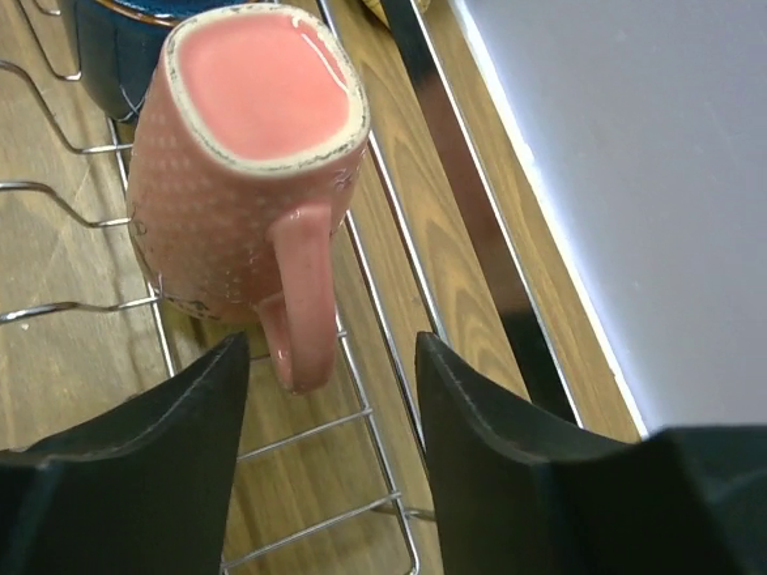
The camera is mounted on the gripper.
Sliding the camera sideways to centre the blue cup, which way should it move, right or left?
left
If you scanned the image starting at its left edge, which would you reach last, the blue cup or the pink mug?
the pink mug
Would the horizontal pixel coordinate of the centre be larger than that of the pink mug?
yes
